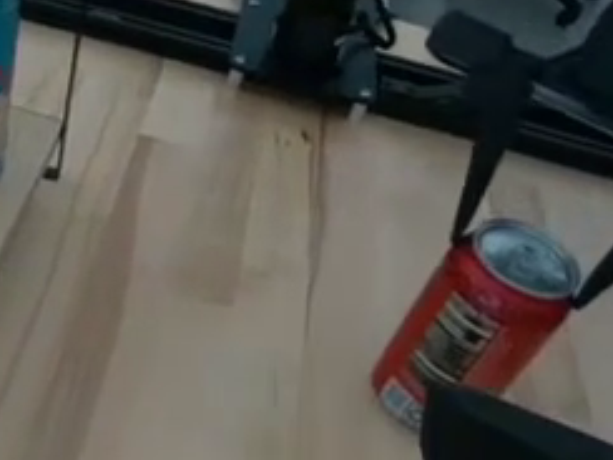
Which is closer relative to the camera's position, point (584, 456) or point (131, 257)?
point (584, 456)

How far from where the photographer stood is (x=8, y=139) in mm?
495

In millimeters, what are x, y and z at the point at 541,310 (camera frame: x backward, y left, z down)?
(-418, -108, 39)

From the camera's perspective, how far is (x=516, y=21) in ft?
10.46

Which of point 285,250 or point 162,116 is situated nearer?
point 285,250

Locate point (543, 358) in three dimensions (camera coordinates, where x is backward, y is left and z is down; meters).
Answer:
(-0.574, -0.151, 0.085)

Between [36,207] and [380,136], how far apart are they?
311mm

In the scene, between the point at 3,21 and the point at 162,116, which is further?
the point at 162,116

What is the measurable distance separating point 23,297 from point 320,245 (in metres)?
0.22

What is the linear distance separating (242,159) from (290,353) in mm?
187

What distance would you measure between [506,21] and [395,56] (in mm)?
2533

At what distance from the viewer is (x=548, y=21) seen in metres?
3.27

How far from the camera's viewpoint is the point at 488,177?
1.428ft

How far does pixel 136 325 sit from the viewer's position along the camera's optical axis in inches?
18.73

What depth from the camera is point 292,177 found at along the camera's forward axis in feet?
2.08

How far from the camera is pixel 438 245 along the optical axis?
629 mm

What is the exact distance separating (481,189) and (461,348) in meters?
0.08

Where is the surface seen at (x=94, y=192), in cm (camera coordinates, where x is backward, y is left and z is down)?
(-55.1, 14.7, -2.7)

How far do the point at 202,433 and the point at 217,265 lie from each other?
0.13m

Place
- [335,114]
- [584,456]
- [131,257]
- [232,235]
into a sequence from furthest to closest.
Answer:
[335,114]
[232,235]
[131,257]
[584,456]

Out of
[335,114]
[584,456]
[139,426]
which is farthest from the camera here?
[335,114]

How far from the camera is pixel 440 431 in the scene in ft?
0.37

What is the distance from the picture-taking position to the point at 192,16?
741mm
